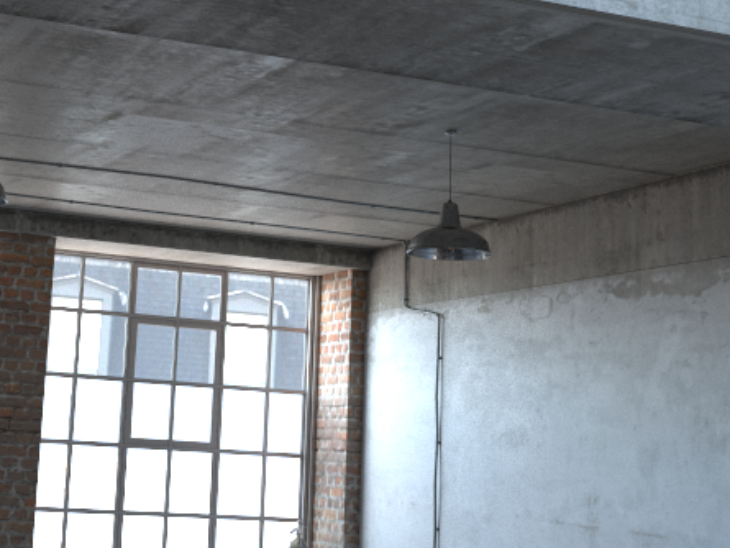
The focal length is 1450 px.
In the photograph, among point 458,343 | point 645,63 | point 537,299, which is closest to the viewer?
point 645,63

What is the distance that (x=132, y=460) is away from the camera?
13.5m

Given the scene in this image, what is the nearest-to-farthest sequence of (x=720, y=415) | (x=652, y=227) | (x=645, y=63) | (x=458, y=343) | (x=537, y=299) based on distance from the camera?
(x=645, y=63) → (x=720, y=415) → (x=652, y=227) → (x=537, y=299) → (x=458, y=343)

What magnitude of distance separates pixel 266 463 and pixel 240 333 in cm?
125

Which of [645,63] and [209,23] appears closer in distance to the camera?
[209,23]

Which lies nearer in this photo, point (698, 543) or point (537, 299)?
point (698, 543)

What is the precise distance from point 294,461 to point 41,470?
8.22ft

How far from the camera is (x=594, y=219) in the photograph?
1080 cm

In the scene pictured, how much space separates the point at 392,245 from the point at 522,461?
2.86m

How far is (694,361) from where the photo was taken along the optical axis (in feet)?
31.9

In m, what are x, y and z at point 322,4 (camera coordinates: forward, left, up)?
(4.96, 0.14, 0.93)

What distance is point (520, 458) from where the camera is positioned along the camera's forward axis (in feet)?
37.4

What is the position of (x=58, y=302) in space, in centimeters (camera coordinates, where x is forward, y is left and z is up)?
(1332, 283, -28)

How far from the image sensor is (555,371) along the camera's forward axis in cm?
1109

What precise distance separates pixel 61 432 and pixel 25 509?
3.71 ft

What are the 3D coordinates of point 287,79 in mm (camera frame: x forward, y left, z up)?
(7795, 412, 1045)

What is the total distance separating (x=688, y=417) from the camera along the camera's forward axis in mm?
9757

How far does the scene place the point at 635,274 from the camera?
10.3 m

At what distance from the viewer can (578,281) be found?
10916 millimetres

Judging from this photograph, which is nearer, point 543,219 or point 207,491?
point 543,219

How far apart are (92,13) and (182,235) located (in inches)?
313

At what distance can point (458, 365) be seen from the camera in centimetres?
1231

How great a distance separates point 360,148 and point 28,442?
15.0ft
